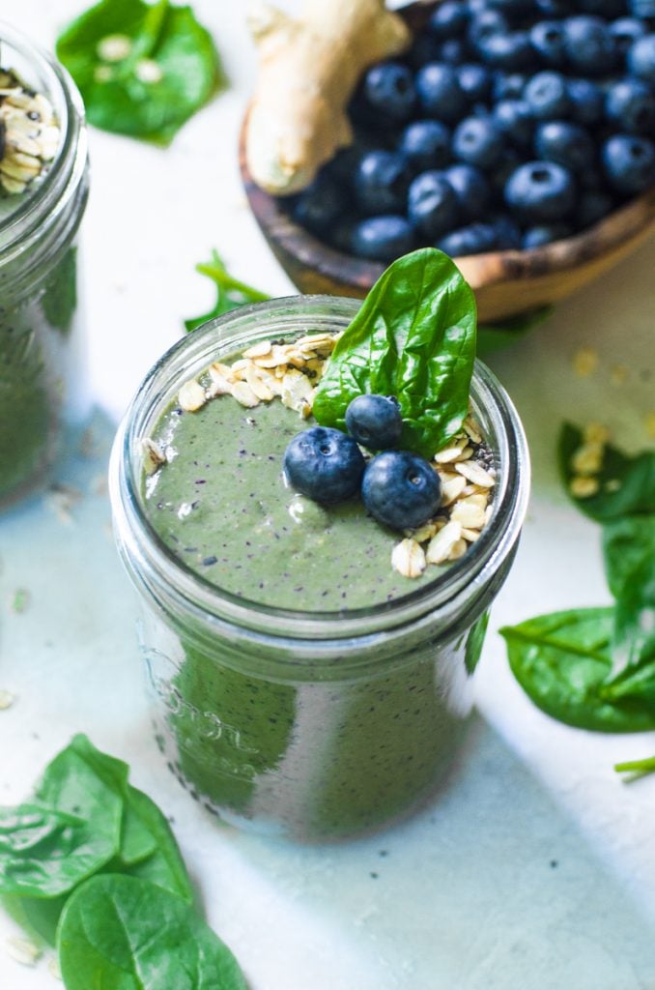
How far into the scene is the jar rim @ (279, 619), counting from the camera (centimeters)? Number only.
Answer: 38.1
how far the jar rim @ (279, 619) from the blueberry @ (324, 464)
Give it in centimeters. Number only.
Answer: 3.2
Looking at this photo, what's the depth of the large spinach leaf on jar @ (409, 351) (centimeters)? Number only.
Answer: 40.1
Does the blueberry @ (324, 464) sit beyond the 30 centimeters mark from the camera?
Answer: Yes
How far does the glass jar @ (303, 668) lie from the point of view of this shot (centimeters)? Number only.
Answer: 39.2
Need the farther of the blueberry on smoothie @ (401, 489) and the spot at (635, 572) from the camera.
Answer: spot at (635, 572)
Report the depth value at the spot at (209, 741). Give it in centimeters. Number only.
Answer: 43.8
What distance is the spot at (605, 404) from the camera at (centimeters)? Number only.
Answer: 53.1
